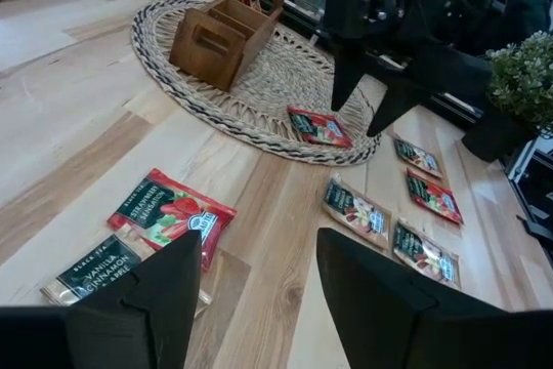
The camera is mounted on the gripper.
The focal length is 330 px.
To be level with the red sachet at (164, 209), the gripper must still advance 13 centimetres.
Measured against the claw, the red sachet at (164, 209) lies left.
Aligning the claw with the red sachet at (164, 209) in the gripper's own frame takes 6 centimetres to the left and 4 centimetres down.
